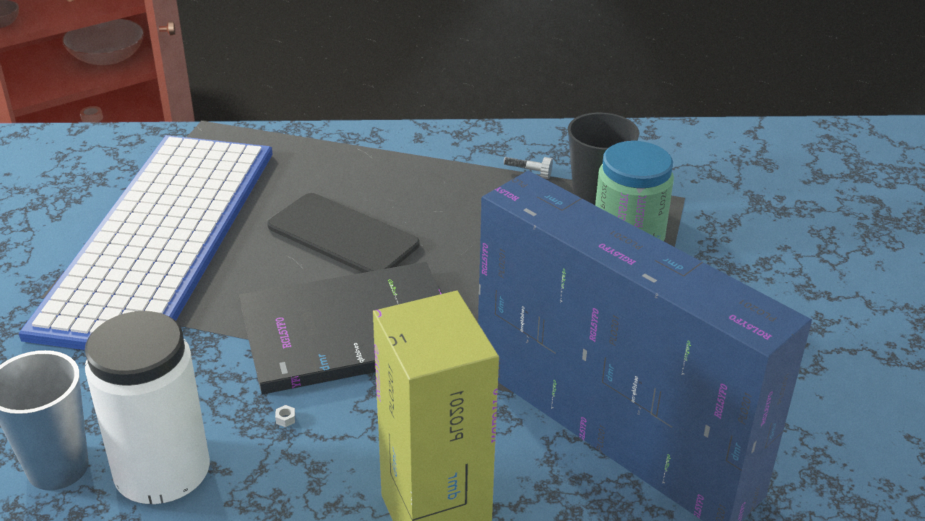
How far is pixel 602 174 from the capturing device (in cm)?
114.7

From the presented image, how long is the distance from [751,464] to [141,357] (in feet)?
1.505

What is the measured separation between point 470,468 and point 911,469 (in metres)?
0.391

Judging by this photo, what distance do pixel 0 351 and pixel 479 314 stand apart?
0.446 meters

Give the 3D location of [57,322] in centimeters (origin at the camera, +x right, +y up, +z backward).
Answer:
(-37.6, -5.7, -105.2)

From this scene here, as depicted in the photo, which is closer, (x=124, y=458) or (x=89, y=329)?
(x=124, y=458)

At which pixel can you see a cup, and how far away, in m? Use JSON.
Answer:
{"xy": [47, 428], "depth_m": 0.865}

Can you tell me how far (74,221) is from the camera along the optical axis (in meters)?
1.211

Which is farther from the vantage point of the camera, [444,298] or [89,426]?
[89,426]

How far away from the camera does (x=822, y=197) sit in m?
1.265

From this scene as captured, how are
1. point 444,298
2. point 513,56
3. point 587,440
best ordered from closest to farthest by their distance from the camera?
point 444,298, point 587,440, point 513,56

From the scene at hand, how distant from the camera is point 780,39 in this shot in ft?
9.967

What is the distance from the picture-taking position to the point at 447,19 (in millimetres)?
3108

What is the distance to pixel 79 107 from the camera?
2.671 metres

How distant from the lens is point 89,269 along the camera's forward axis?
111.7 cm

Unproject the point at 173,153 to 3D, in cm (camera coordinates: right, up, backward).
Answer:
(-33.0, 12.3, -129.4)

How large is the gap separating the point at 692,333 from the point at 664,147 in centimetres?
56.8

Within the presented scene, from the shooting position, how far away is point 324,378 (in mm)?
1014
